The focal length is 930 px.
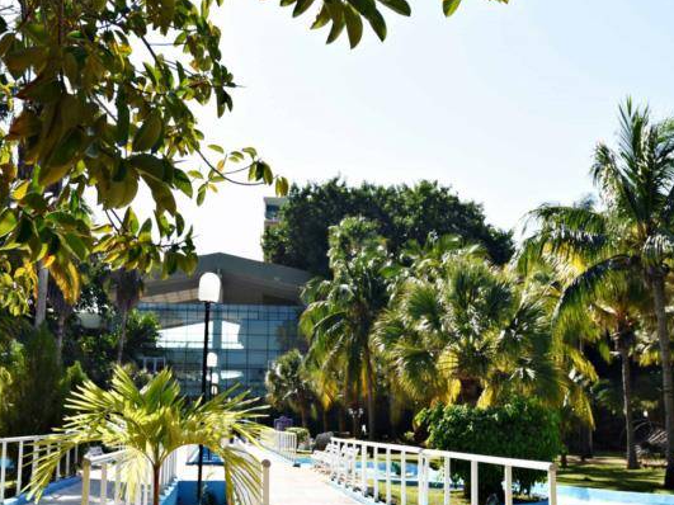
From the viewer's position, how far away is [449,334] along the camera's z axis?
23247 millimetres

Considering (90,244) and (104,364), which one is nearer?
(90,244)

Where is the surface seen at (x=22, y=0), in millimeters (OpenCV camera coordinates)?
(-1017, -818, 3077)

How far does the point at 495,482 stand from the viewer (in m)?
17.0

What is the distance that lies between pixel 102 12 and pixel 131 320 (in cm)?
5166

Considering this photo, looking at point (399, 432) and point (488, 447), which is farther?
point (399, 432)

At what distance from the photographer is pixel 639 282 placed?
24748 millimetres

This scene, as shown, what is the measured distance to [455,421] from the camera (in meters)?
16.9

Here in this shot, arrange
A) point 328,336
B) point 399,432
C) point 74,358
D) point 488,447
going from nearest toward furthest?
1. point 488,447
2. point 328,336
3. point 74,358
4. point 399,432

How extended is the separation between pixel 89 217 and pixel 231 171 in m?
0.70

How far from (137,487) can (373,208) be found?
178 feet

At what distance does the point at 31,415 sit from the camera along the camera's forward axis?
2192cm

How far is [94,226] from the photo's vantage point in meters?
4.21

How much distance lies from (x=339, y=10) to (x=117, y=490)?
7447mm

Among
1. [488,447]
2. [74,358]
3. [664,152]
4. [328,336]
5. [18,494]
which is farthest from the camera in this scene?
[74,358]

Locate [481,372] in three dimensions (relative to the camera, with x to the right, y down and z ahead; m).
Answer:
(3.45, 2.85, 22.16)

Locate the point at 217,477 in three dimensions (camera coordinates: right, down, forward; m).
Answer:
(-2.89, 5.50, 23.41)

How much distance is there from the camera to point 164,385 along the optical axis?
23.9 ft

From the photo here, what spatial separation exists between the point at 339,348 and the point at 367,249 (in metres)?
4.50

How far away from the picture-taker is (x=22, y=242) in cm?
302

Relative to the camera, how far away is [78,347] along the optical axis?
4442 cm

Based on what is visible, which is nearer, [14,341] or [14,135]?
[14,135]

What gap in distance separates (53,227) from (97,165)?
3.60ft
